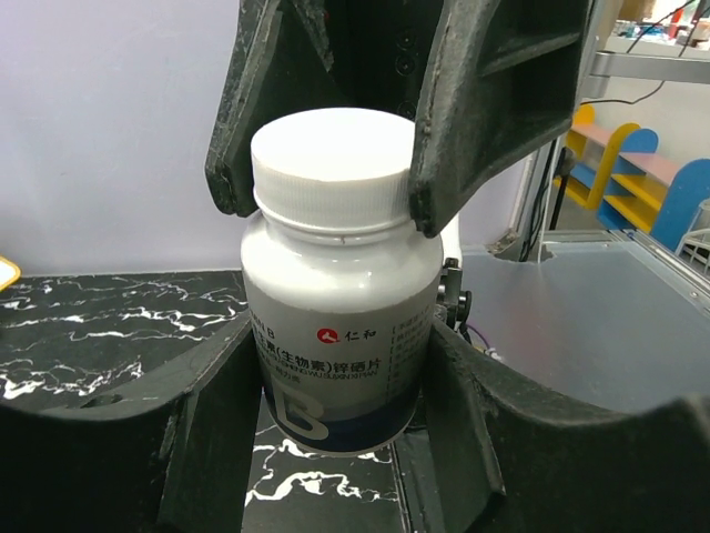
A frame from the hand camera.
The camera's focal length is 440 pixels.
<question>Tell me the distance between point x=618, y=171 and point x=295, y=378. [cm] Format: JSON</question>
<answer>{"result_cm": 284.4}</answer>
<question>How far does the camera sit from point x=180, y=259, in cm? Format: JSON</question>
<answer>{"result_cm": 74.0}</answer>
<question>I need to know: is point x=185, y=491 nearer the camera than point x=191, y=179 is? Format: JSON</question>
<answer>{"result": true}</answer>
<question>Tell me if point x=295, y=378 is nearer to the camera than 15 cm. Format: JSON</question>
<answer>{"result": true}</answer>
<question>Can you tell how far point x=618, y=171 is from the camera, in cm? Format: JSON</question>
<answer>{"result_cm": 242.7}</answer>
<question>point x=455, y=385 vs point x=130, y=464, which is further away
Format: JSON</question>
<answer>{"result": "point x=455, y=385"}</answer>
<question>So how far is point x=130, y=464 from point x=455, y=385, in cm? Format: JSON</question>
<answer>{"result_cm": 6.5}</answer>
